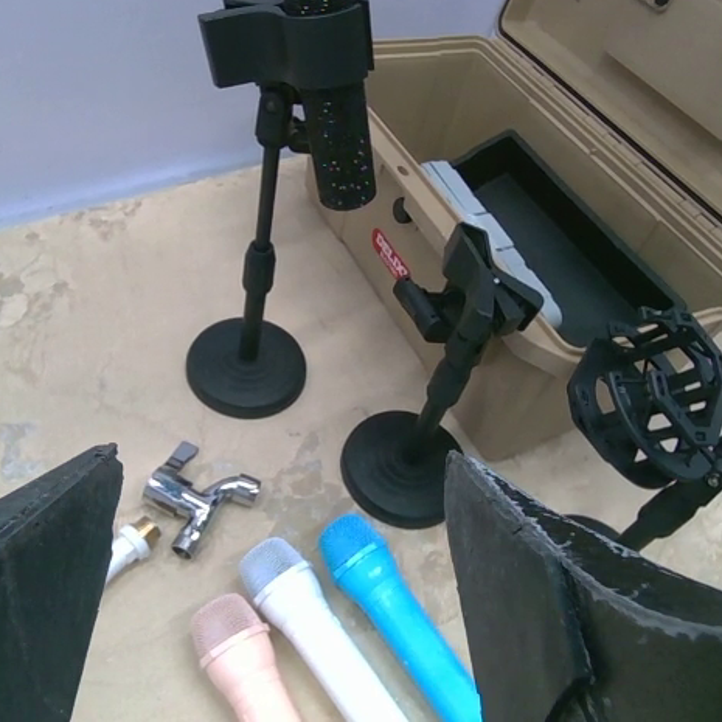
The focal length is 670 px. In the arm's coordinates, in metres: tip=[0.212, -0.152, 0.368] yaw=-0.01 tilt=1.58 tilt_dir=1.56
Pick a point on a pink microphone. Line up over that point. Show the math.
Pink microphone: at (229, 632)
Going straight down, the gripper lands: below the picture
Offset right in the picture ≈ -0.007 m
Offset up in the picture ≈ 0.070 m
Picture right, in the arm's axes = (cos(yaw), sin(yaw)) = (cos(-0.01), sin(-0.01)) = (1.000, -0.010)
Picture up, in the arm's axes = (-sin(yaw), cos(yaw)) = (0.010, 1.000)
Move = offset right · picture right + offset up · picture up = -0.007 · (1.000, -0.010) + 0.070 · (0.010, 1.000) = (-0.006, 0.070) m
New position = tip + move = (0.212, -0.152) + (-0.006, 0.070) = (0.206, -0.082) m
Distance to move = √((-0.006)² + 0.070²) = 0.070 m
Already lined up (within 0.02 m)? 0.070 ≥ 0.02, so no
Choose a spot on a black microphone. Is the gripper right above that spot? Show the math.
Black microphone: at (343, 120)
Going straight down, the gripper lands: below the picture
Offset right in the picture ≈ 0.033 m
Offset up in the picture ≈ 0.288 m
Picture right, in the arm's axes = (cos(yaw), sin(yaw)) = (cos(-0.01), sin(-0.01)) = (1.000, -0.010)
Picture up, in the arm's axes = (-sin(yaw), cos(yaw)) = (0.010, 1.000)
Move = offset right · picture right + offset up · picture up = 0.033 · (1.000, -0.010) + 0.288 · (0.010, 1.000) = (0.036, 0.288) m
New position = tip + move = (0.212, -0.152) + (0.036, 0.288) = (0.248, 0.136) m
Distance to move = √(0.036² + 0.288²) = 0.290 m
Lined up (within 0.02 m)? 0.290 ≥ 0.02, so no
